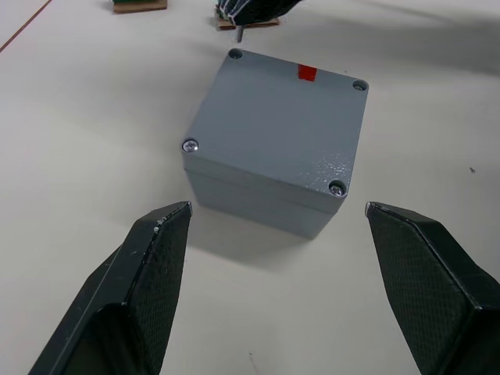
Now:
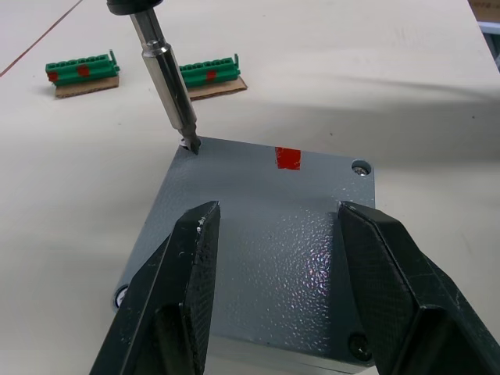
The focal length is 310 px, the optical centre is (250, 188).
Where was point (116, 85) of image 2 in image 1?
[165, 7]
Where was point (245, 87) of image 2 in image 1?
[277, 23]
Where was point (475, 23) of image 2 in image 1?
out of view
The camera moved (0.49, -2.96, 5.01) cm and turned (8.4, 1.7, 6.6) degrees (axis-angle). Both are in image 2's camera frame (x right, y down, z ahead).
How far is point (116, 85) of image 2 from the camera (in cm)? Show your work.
In image 1: (165, 7)
Lens distortion: small
With the camera's turn undone = (165, 7) rotated by (-8.4, -1.7, -6.6) degrees = (145, 73)
Shift in x = 145 - 116 = 29 px
Pixels from centre = 145 - 250 = -105 px
Depth = (focal length × move right - pixels from centre × move ahead) / shift = (310 × 0.49 - (-105) × 5.01) / 29 = (151.9 - (-526.05)) / 29 = 677.95 / 29 = 23.4 cm
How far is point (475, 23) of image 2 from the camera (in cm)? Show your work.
In image 1: out of view, so can't triangulate
Depth ≈ 29.8 cm
